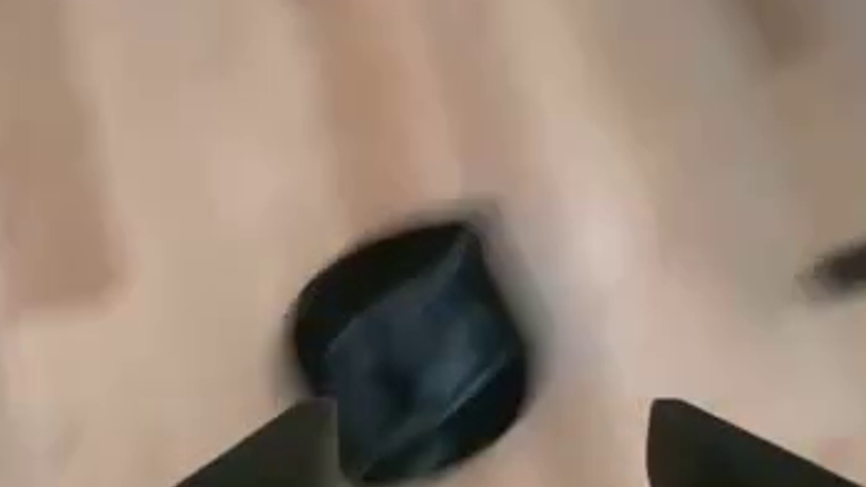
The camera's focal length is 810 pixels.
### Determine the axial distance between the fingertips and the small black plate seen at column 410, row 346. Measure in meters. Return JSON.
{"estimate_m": 0.165}

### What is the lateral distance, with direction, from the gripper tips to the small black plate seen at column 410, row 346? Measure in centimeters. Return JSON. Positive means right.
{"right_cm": -1.4}

